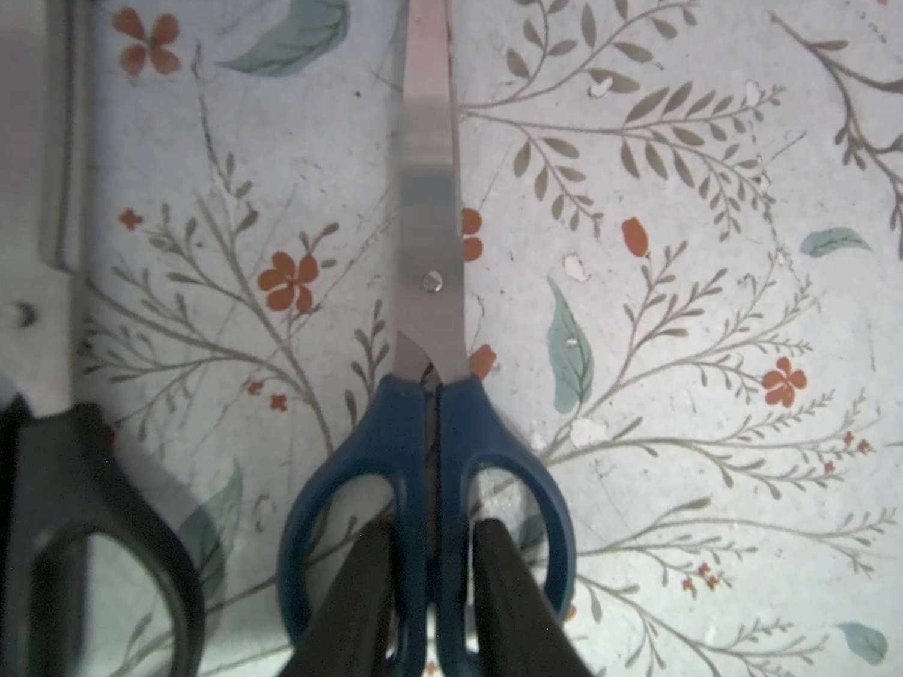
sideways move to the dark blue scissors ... Left: 0.4 cm.
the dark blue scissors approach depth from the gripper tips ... 2.8 cm.
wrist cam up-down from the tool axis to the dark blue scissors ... Up: 6.7 cm.
